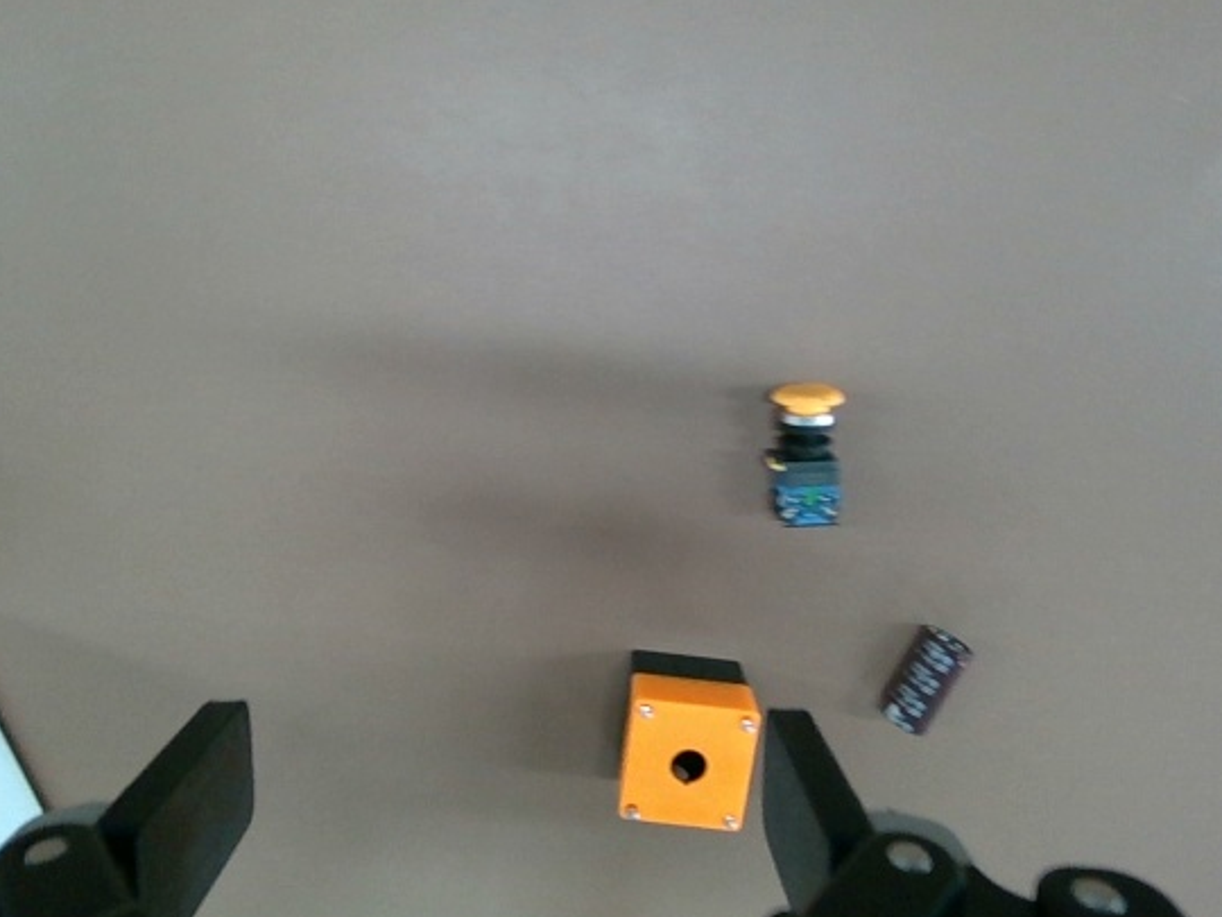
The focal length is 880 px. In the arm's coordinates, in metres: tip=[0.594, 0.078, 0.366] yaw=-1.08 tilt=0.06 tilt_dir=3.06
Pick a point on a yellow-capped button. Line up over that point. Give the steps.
Yellow-capped button: at (806, 401)
Spot straight below the gripper: (568, 409)
Offset right in the image ≈ 0.136 m
Offset up in the image ≈ 0.008 m
Image right, in the arm's axes = (cos(yaw), sin(yaw)) = (cos(-1.08), sin(-1.08)) = (0.471, -0.882)
Image up, in the arm's axes = (-sin(yaw), cos(yaw)) = (0.882, 0.471)
Move = offset right × image right + offset up × image up = 0.136 × (0.471, -0.882) + 0.008 × (0.882, 0.471) = (0.071, -0.116) m
Goal = tip + move = (0.594, 0.078) + (0.071, -0.116) = (0.665, -0.038) m
Length of the move = √(0.071² + (-0.116)²) = 0.136 m
Lined up before the move (within 0.02 m)? 0.136 ≥ 0.02, so no
